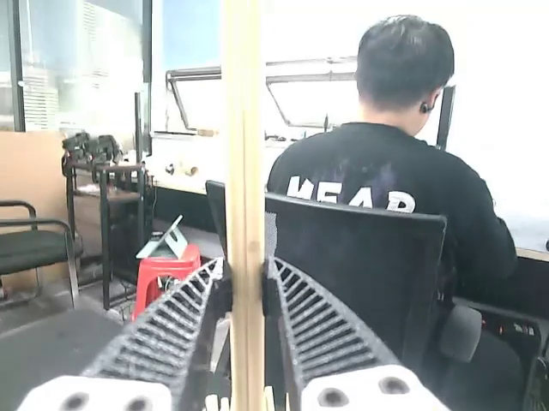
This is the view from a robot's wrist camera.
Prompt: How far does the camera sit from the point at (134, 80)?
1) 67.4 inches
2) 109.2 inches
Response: 2

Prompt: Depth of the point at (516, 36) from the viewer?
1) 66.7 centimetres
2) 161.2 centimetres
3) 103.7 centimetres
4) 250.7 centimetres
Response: 2

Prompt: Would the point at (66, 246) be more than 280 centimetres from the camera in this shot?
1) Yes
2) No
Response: 2

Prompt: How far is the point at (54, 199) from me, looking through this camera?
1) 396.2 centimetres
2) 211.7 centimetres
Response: 2

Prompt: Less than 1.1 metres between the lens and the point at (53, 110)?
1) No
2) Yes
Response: 1

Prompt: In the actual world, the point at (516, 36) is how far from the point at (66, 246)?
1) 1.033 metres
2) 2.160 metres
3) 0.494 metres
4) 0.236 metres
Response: 2

